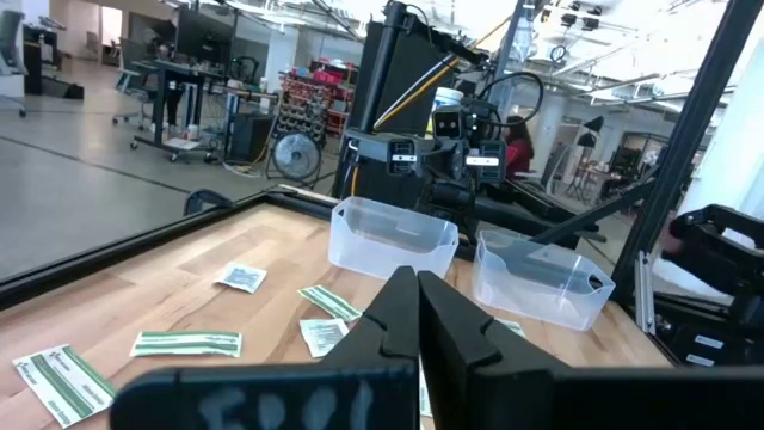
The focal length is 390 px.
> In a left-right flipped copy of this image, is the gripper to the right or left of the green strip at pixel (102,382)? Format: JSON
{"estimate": "left"}
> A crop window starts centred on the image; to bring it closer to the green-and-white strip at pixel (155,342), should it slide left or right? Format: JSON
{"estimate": "left"}
